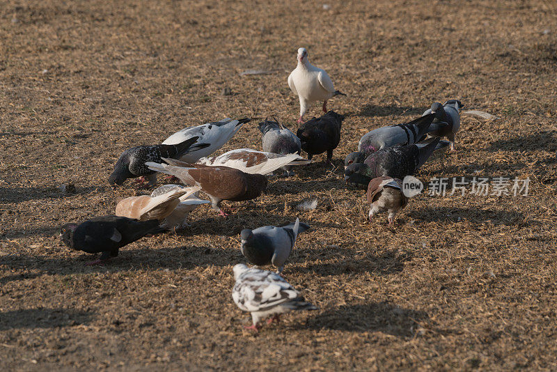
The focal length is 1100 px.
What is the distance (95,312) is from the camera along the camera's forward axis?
8.87 metres

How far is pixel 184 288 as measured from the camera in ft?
31.4

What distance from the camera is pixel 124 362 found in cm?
772

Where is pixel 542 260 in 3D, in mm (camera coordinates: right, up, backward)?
(2446, -695, -10195)

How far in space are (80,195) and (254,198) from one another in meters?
2.25

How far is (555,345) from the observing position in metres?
7.98

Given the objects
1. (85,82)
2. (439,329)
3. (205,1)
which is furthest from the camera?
(205,1)

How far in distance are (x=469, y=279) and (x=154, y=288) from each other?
109 inches

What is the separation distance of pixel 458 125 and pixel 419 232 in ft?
12.3

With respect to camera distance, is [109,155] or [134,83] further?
[134,83]

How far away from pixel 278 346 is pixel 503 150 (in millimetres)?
7648

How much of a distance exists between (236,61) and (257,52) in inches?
37.4

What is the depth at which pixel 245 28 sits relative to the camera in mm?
25578

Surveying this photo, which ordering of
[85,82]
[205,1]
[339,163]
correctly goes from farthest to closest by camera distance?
[205,1] → [85,82] → [339,163]

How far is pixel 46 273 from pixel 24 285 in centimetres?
40

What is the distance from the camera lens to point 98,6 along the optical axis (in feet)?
93.9

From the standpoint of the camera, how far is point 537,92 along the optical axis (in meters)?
18.2

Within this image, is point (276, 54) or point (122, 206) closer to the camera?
point (122, 206)

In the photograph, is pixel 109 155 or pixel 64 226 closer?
pixel 64 226

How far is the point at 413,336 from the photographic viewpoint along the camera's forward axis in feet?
26.9

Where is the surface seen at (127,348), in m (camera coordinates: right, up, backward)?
(-1.10, -1.19, -8.03)

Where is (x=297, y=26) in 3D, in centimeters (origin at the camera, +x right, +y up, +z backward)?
(45, 375, -2580)

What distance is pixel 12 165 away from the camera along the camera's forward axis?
14437mm
